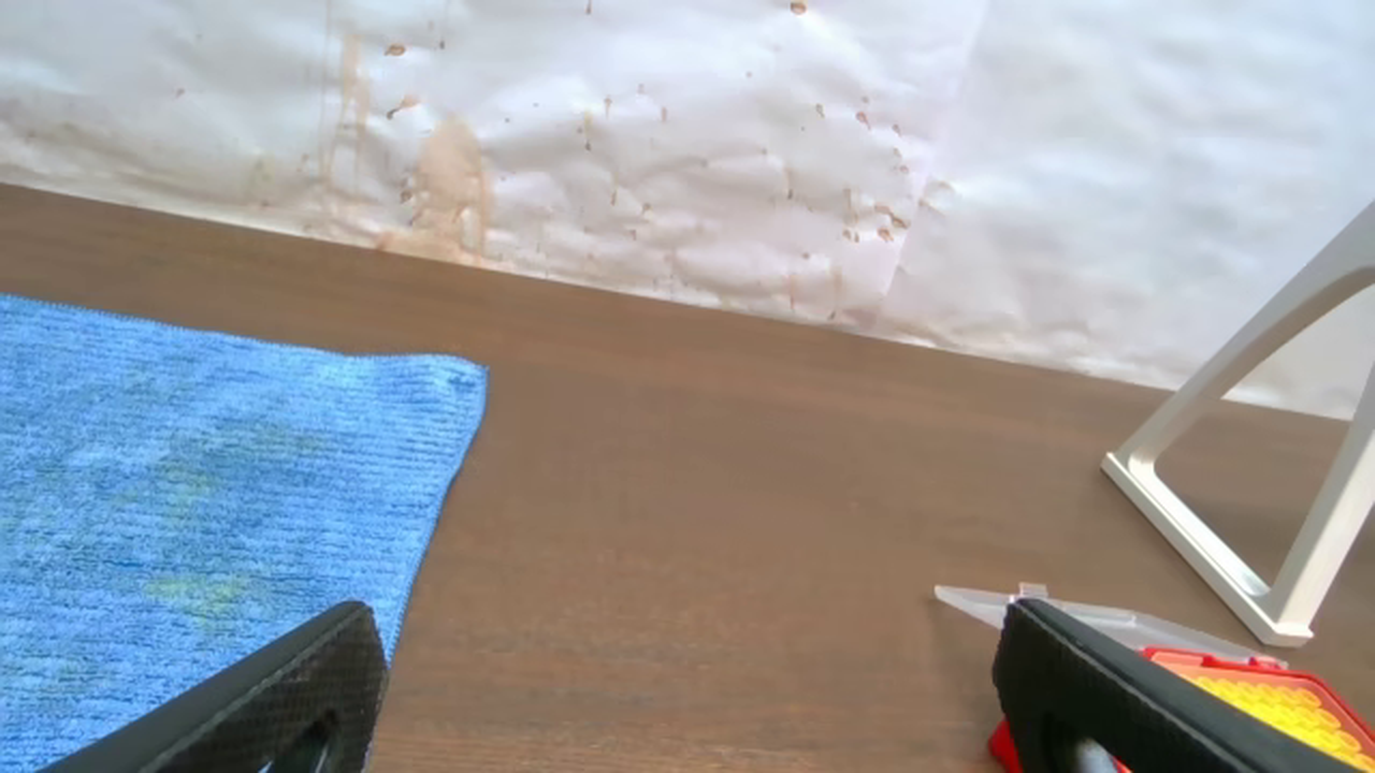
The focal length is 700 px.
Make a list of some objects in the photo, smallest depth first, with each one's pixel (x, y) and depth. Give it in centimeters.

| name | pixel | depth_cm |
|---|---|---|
| red and yellow container | [1300, 705] | 27.2 |
| blue towel | [175, 503] | 31.0 |
| white plastic stand | [1281, 613] | 38.6 |

